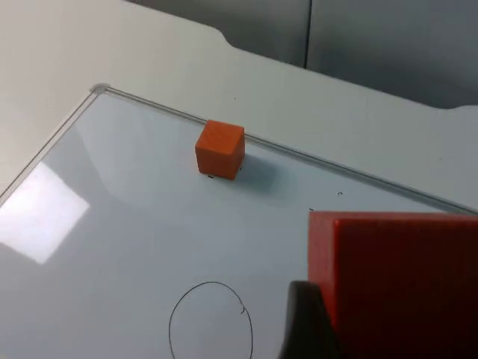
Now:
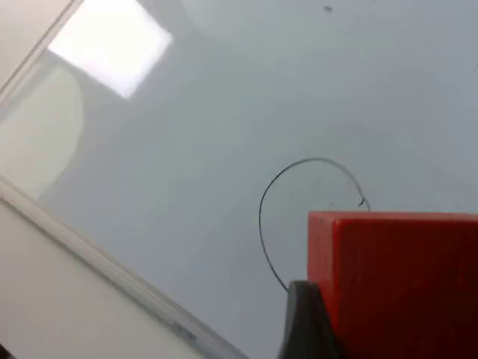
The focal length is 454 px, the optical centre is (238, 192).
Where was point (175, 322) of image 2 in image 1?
out of view
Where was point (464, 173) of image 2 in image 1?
hidden
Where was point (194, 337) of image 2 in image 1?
out of view
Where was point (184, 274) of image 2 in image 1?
out of view
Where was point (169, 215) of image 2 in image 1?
[92, 345]
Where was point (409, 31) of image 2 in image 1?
[253, 202]
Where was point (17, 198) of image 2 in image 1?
out of view
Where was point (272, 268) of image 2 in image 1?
out of view
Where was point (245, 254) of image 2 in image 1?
out of view
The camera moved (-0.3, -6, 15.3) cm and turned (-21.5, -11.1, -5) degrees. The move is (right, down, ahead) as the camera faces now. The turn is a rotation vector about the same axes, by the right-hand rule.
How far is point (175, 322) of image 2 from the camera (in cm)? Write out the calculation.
In image 1: out of view, so can't triangulate
Depth ≈ 35.5 cm
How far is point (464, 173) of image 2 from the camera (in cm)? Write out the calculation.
In image 1: hidden, so can't triangulate
Depth ≈ 33.8 cm
